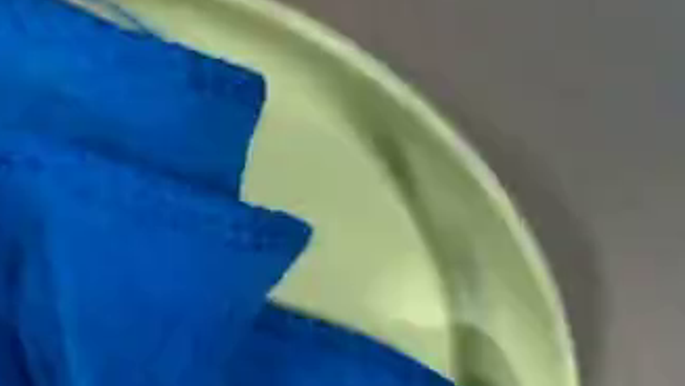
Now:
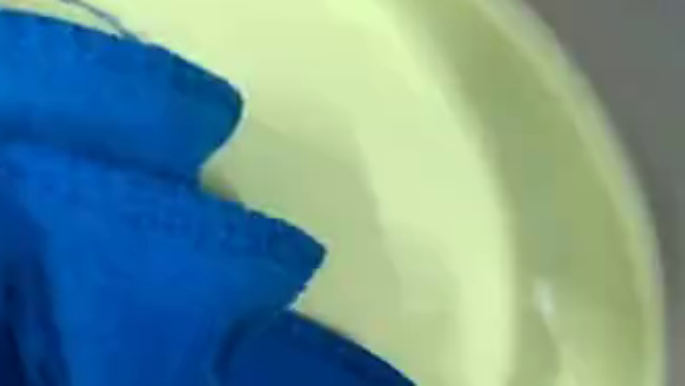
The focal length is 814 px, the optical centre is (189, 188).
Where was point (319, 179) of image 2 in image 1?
hidden
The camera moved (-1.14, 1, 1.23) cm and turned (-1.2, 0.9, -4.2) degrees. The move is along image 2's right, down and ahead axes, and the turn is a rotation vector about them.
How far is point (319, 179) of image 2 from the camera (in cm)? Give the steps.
In image 1: hidden, so can't triangulate
Depth by eye ≈ 14.2 cm
